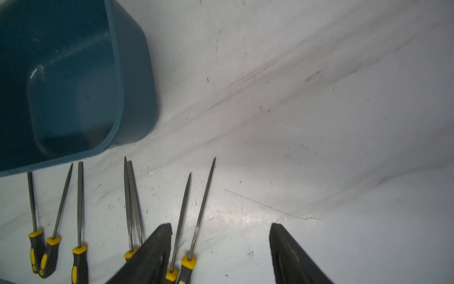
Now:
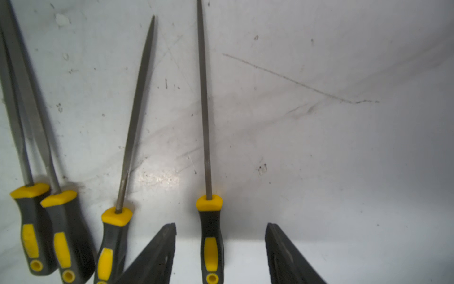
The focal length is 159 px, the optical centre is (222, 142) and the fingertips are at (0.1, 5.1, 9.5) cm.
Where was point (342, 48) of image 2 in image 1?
[290, 187]
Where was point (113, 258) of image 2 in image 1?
out of view
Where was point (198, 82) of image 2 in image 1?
[211, 202]
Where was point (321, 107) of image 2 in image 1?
[283, 220]
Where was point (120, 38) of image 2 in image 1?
[175, 181]
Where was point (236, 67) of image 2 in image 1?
[231, 196]
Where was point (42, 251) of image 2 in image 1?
out of view
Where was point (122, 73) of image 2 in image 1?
[175, 197]
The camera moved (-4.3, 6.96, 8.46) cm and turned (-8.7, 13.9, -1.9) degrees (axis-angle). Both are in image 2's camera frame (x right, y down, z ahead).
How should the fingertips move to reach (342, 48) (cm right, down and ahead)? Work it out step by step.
Match in image 1: (290, 187)
Lens distortion: small, but non-square pixels can throw off triangulation
Depth ≈ 9.2 cm
Right of the camera ≈ 7.0 cm
Down from the camera ≈ -5.1 cm
Offset = (right, down, depth) - fingertips = (7.0, -5.1, 9.2) - (0.1, 5.1, 9.5) = (6.9, -10.2, -0.3) cm
Is that point where the fingertips would close? no
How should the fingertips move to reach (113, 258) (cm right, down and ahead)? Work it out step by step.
Match in image 1: out of view, so can't triangulate
Depth ≈ 10.4 cm
Right of the camera ≈ -7.1 cm
Down from the camera ≈ 7.1 cm
Offset = (right, down, depth) - fingertips = (-7.1, 7.1, 10.4) - (0.1, 5.1, 9.5) = (-7.2, 2.0, 0.9) cm
Is that point where the fingertips would close? no
